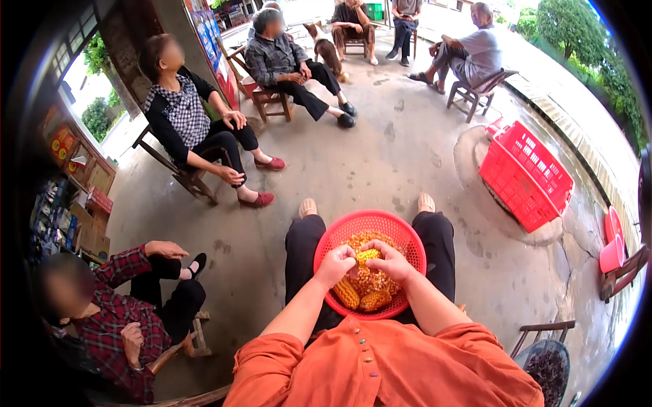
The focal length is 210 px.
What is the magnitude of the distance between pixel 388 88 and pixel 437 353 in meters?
2.12

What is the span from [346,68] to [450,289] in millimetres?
2434

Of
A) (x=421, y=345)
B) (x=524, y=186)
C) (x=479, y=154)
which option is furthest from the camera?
(x=479, y=154)

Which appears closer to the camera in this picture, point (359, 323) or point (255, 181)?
point (359, 323)

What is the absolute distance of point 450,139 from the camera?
1414mm

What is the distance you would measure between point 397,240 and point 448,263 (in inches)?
6.96

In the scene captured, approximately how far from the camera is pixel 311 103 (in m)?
1.33

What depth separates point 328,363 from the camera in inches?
10.57

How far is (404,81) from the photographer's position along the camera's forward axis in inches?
76.88

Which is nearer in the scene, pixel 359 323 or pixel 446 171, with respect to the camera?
pixel 359 323

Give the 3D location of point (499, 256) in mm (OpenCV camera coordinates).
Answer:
(932, 337, 904)

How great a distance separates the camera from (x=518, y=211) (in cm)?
95.6

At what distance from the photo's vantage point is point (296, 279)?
51.5 cm

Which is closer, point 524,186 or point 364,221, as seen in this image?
point 364,221

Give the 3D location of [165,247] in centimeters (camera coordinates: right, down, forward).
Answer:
(-67.7, 19.8, 60.1)

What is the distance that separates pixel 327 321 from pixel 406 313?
0.20 metres

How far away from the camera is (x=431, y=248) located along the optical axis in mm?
525

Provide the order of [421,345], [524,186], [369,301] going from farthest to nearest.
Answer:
[524,186] > [369,301] > [421,345]

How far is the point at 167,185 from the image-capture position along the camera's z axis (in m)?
1.37

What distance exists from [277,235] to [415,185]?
0.84 meters

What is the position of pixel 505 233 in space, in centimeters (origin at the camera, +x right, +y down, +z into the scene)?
(103.6, 22.1, 97.1)

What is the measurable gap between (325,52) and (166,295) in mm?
2365

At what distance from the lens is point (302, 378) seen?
0.22m
